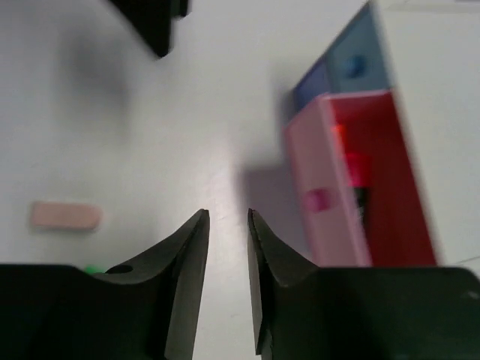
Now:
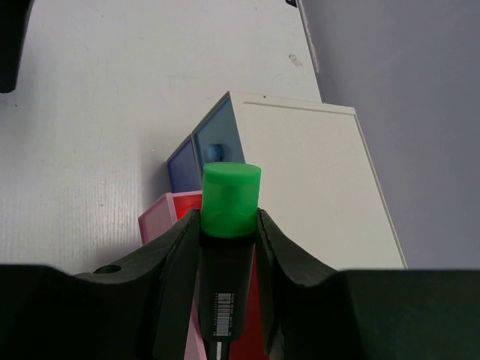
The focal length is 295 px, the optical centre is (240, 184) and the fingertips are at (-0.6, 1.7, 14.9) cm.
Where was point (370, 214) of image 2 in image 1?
out of view
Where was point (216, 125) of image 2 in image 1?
[355, 36]
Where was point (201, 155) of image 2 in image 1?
[336, 72]
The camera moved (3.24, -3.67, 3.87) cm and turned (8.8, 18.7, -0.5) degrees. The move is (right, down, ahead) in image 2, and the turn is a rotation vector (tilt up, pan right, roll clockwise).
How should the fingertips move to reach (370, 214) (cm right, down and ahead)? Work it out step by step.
Same point in image 1: out of view, so can't triangulate
Estimated depth ≈ 29.1 cm
Right of the camera ≈ 13.0 cm
Down from the camera ≈ 3.0 cm
Offset = (right, down, depth) - fingertips = (13.0, 3.0, 29.1) - (-0.6, 1.7, 14.9) = (13.6, 1.3, 14.2) cm
Between the fingers? no
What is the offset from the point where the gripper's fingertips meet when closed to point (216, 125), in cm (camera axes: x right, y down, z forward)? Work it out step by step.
Same point in image 1: (355, 36)
Lens distortion: small
With the camera's turn undone = (355, 36) rotated by (-8.8, -18.7, 0.5) degrees = (251, 97)
Disparity in x = 251 - 216 = 35 px
Pixels from centre = 251 - 240 = 11 px
Depth = (focal length × move right - pixels from centre × move ahead) / disparity = (295 × 3.24 - 11 × 3.87) / 35 = (955.8 - 42.57) / 35 = 913.23 / 35 = 26.1 cm
Right of the camera = (x - centre x) × depth / focal length = (216 - 240) × 26.1 / 295 = -2.1 cm
Down from the camera = (y - centre y) × depth / focal length = (125 - 184) × 26.1 / 295 = -5.2 cm
Offset = (right, down, depth) - fingertips = (-2.1, -5.2, 26.1) - (-0.6, 1.7, 14.9) = (-1.5, -6.9, 11.2) cm
Between the fingers? no
